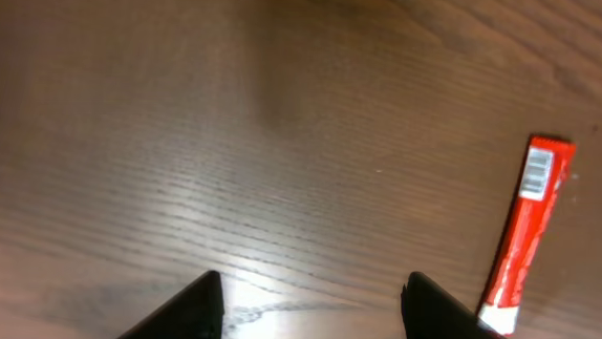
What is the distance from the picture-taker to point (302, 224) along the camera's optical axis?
0.219 metres

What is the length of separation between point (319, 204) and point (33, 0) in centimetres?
18.7

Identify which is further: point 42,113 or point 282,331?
point 282,331

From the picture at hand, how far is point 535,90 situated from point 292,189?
6.68 inches

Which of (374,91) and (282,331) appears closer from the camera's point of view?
(374,91)

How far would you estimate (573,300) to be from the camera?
259 mm

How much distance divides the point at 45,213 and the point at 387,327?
23.4 cm

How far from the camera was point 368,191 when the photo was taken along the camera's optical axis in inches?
8.60

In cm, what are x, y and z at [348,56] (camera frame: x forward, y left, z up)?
(19.7, -2.8, 6.6)

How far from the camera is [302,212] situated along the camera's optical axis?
217 millimetres

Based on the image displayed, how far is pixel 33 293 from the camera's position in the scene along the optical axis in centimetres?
21.1

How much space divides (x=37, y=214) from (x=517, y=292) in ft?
1.052

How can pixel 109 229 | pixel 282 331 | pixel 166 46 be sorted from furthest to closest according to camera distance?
pixel 282 331
pixel 109 229
pixel 166 46

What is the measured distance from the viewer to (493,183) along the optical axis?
0.745 ft

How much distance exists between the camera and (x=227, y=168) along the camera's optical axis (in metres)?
0.205

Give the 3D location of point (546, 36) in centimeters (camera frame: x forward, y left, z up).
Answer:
(20.7, -15.4, 8.4)

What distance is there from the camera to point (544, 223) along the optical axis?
228 millimetres

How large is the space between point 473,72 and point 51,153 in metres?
0.252

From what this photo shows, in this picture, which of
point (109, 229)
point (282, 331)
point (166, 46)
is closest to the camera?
point (166, 46)

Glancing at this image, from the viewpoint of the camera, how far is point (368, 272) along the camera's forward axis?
0.233 metres

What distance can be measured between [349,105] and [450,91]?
6.5 centimetres

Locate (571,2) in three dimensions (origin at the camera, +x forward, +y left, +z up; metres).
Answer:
(0.204, -0.167, 0.103)

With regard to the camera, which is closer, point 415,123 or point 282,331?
point 415,123
